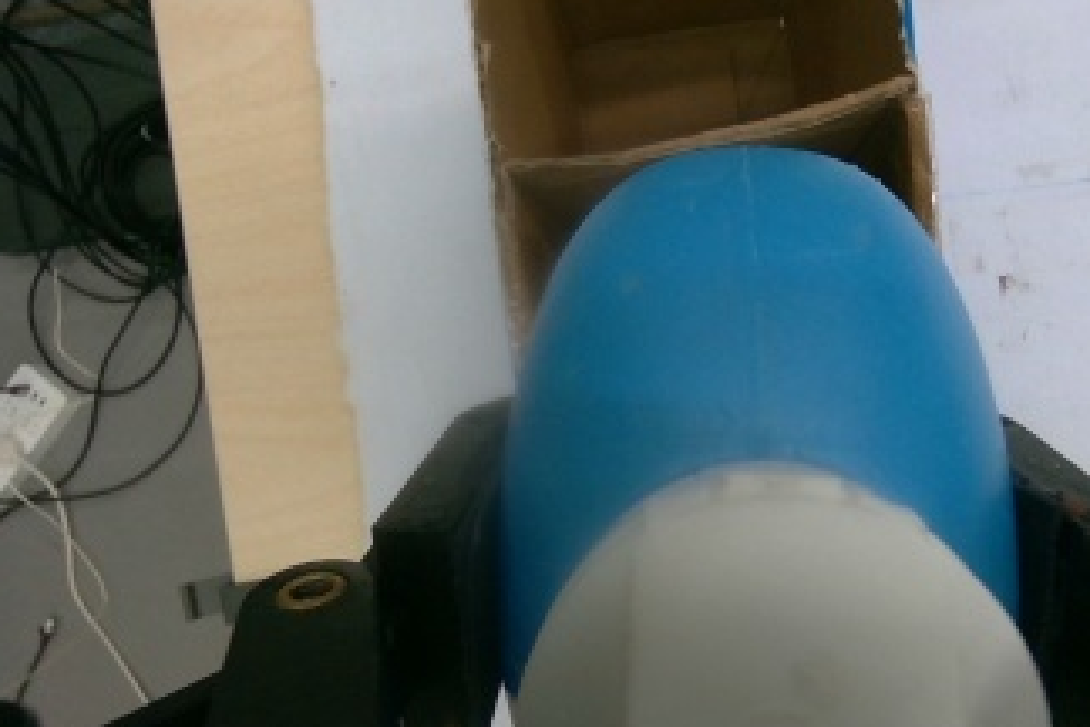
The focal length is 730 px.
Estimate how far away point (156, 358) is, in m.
1.07
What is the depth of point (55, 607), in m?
1.11
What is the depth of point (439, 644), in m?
0.07
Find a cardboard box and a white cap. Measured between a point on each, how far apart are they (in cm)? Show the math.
Cardboard box: at (627, 79), depth ≈ 32.5 cm
White cap: at (778, 661), depth ≈ 4.8 cm
Difference in the image plane ≈ 16.2 cm
Depth difference = 32.5 - 4.8 = 27.7 cm
Total distance = √(difference in the image plane² + depth difference²) = √(16.2² + 27.7²) = 32.1 cm
